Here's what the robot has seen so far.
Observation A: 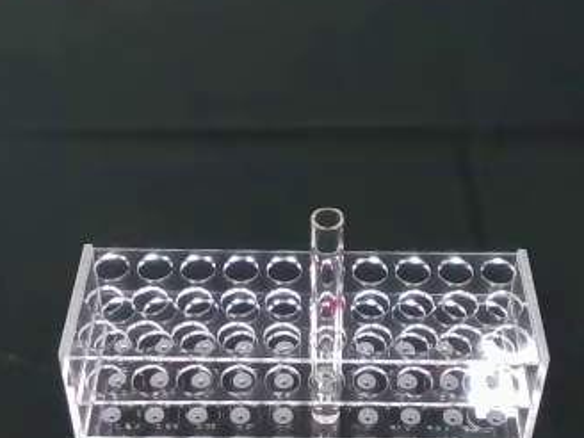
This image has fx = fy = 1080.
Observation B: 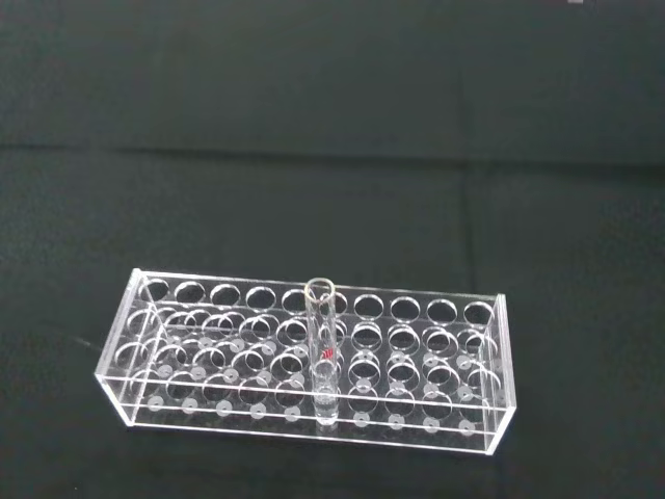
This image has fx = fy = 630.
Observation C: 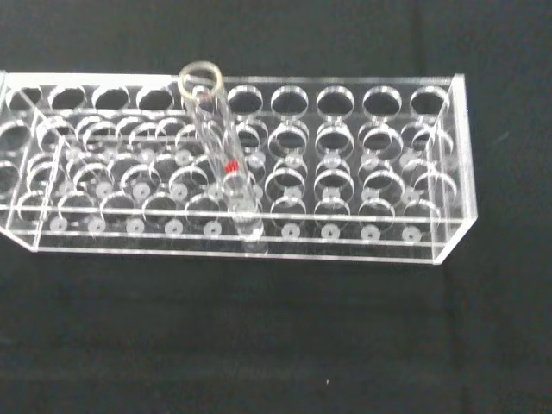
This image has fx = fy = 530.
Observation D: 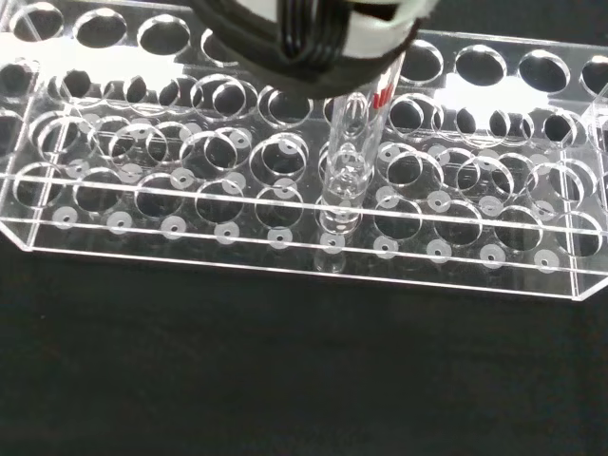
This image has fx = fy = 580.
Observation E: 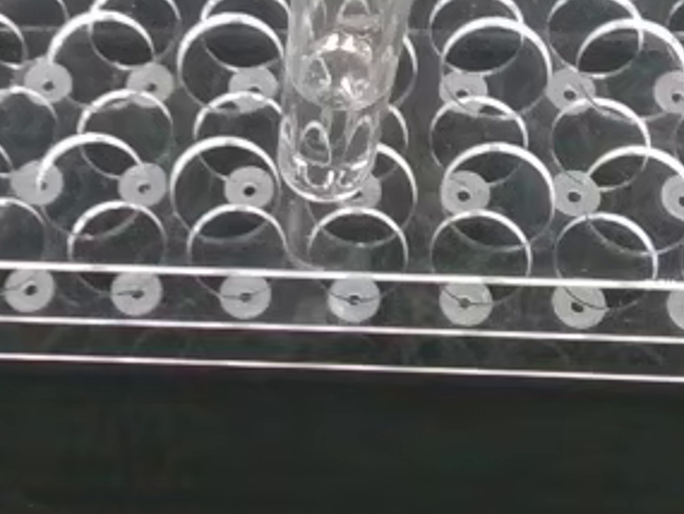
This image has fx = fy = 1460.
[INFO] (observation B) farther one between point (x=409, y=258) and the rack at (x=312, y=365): point (x=409, y=258)
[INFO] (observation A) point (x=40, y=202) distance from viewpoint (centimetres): 75.2
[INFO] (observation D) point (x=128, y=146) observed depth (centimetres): 27.3
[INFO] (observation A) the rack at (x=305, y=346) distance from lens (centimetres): 59.0
